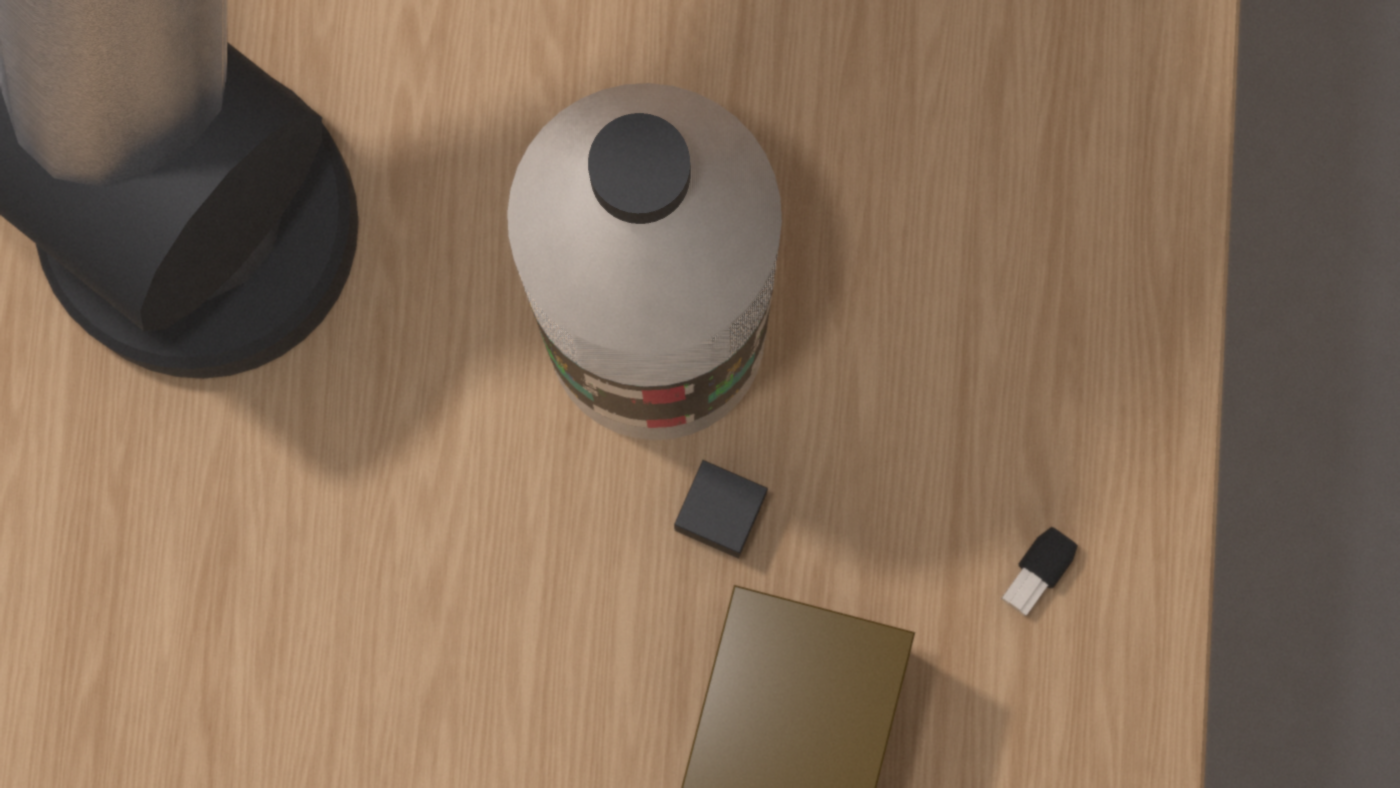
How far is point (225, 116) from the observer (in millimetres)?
913

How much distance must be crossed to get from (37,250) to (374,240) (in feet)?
0.437

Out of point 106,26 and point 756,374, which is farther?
point 756,374

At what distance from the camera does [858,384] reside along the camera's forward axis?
1111mm

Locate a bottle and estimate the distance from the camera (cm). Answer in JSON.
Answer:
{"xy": [648, 255], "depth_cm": 83.8}

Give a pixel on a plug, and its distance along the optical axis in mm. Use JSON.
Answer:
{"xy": [1040, 569], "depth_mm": 1087}

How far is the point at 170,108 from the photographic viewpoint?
0.869 m

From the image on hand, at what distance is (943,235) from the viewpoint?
3.674 ft

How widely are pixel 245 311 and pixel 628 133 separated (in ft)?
1.043

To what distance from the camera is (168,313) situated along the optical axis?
3.137 ft

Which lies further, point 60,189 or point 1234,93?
point 1234,93

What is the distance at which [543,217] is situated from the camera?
86.0cm

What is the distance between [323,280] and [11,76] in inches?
9.31

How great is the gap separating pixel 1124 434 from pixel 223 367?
0.360 meters

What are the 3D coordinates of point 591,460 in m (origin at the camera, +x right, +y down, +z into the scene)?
(-0.044, 0.027, 1.107)

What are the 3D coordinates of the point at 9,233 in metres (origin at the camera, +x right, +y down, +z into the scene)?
(-0.280, -0.065, 1.120)

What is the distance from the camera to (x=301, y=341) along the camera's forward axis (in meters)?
1.109

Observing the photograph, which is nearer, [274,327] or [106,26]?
[106,26]

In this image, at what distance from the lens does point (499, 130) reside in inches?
44.32
